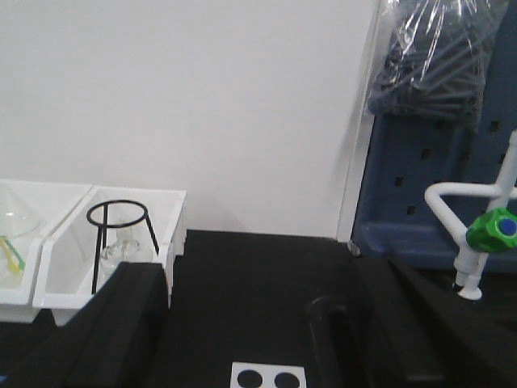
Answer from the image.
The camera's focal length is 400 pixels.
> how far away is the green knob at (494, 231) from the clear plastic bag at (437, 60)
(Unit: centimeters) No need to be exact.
29 cm
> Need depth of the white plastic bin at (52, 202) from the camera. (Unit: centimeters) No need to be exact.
68 cm
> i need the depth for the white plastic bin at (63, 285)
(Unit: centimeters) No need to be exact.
54 cm
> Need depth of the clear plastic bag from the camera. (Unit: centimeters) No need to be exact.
57 cm
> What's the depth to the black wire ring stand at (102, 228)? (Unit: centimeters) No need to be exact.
53 cm
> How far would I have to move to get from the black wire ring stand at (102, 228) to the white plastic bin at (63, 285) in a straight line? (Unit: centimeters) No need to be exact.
9 cm
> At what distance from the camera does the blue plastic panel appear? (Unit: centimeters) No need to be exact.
69 cm
